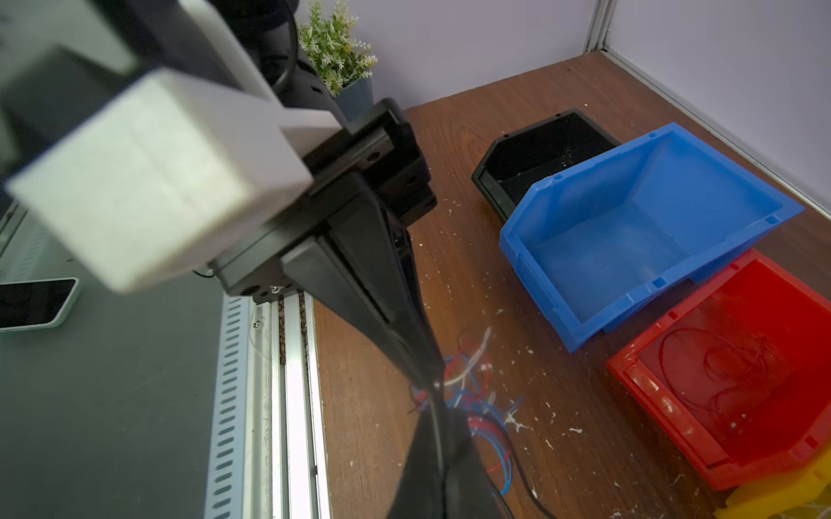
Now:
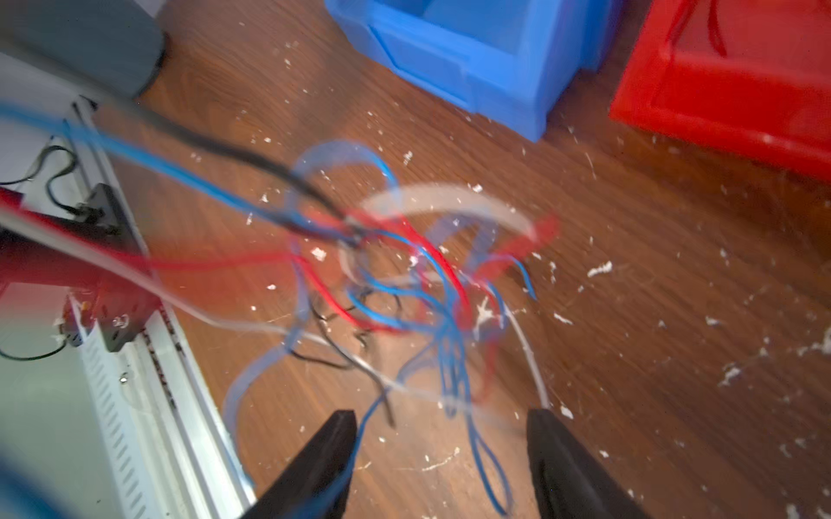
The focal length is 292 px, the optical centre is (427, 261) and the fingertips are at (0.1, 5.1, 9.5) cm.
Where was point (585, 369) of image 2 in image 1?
[551, 476]
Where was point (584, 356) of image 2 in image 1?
[553, 469]
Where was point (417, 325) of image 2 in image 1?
[470, 403]
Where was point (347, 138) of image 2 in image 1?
[470, 278]
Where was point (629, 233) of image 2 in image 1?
[594, 420]
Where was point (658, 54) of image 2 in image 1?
[631, 357]
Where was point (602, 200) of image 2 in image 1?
[588, 396]
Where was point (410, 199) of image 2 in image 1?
[493, 333]
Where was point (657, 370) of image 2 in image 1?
[584, 494]
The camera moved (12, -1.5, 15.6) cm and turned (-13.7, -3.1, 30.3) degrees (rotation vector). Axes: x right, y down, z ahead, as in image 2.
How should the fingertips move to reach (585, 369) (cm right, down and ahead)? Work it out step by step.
In image 1: (551, 476)
Lens distortion: small, but non-square pixels can throw off triangulation
Depth by eye ≈ 15.0 cm
Right of the camera ≈ 8.1 cm
Down from the camera ≈ 5.2 cm
Offset = (right, down, depth) − fingertips = (8.1, 5.2, 15.0) − (0.1, 5.1, 9.5) = (8.0, 0.1, 5.5) cm
Is that point where the fingertips would close? no
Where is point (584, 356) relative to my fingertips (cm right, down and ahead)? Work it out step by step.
In image 1: (553, 469)
Lens distortion: small, but non-square pixels can throw off triangulation
Depth by eye ≈ 15.1 cm
Right of the camera ≈ 8.1 cm
Down from the camera ≈ 4.6 cm
Offset = (right, down, depth) − fingertips = (8.1, 4.6, 15.1) − (0.1, 5.1, 9.5) = (8.0, -0.5, 5.6) cm
Is that point where the fingertips would close? no
